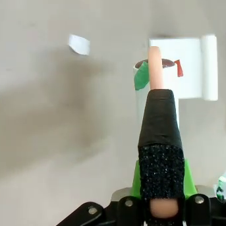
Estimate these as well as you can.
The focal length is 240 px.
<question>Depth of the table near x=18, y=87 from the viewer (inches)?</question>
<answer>9.0 inches</answer>
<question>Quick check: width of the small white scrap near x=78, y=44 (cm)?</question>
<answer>2.1 centimetres</answer>
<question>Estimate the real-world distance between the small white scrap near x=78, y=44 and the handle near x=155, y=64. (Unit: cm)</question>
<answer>13.5 centimetres</answer>
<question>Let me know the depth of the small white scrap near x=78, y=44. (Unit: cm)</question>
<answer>28.5 centimetres</answer>
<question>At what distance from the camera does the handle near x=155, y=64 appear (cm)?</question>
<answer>19.1 centimetres</answer>
